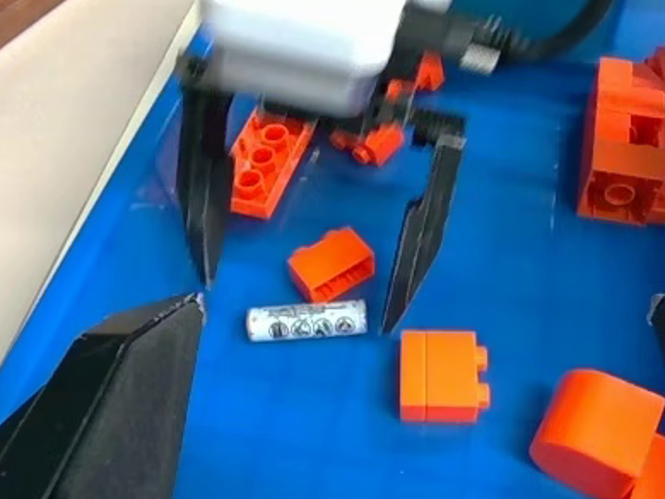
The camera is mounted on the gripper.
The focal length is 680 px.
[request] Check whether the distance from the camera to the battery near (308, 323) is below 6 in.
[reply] No
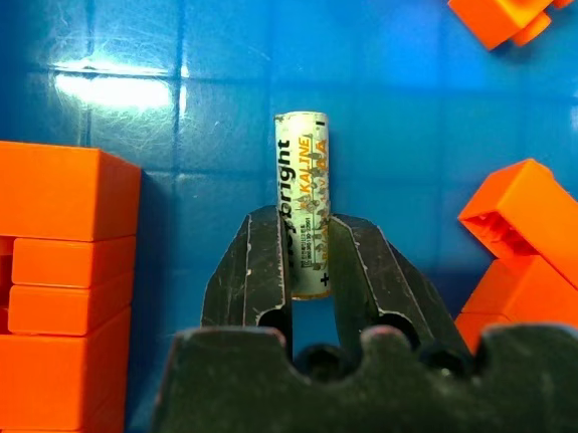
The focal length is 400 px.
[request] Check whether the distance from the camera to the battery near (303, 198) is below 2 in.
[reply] No
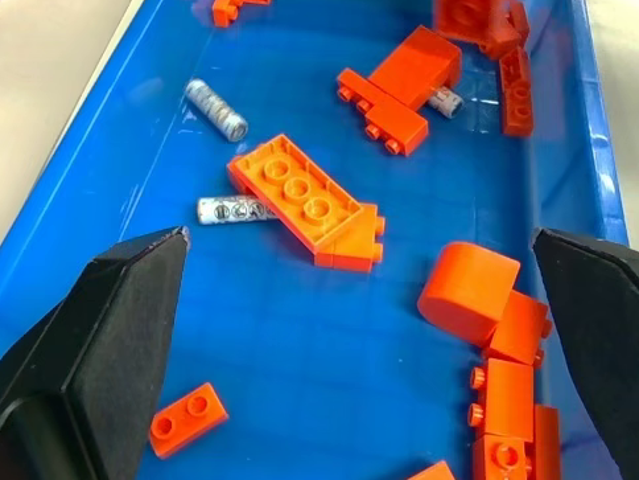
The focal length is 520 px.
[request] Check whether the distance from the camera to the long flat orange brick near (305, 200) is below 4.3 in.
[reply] No
